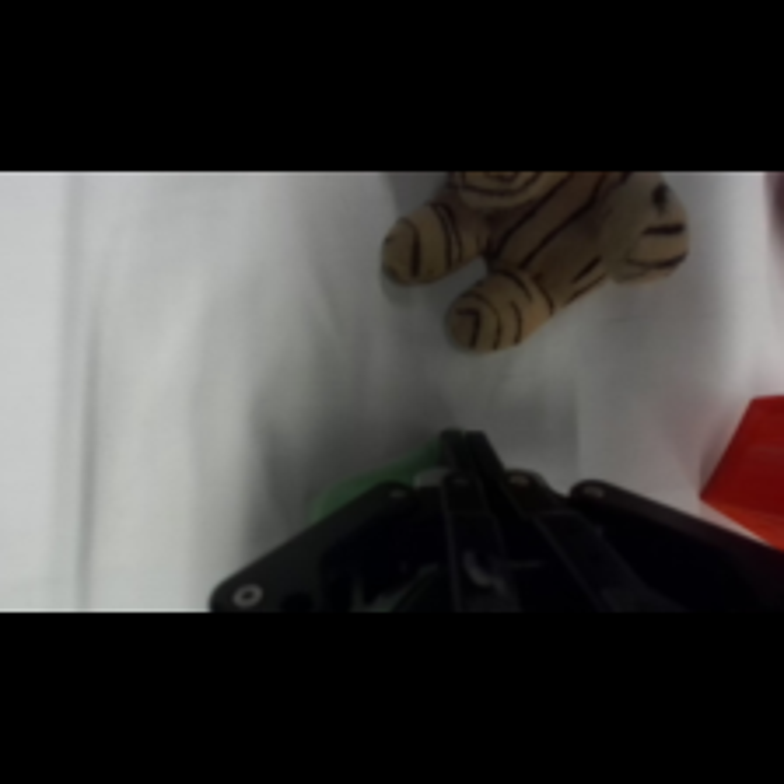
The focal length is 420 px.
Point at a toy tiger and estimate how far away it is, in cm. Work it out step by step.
Position in the image: (547, 239)
Endpoints: (386, 262), (684, 262)
Span in the image = 684 − 386 = 298 px
Actual span ≈ 9.9 cm
Depth = focal length × actual span ÷ span in the image = 420 × 9.9 ÷ 298 = 14.0 cm
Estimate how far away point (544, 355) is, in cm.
19.0
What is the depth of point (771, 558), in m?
0.090
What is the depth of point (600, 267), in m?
0.154
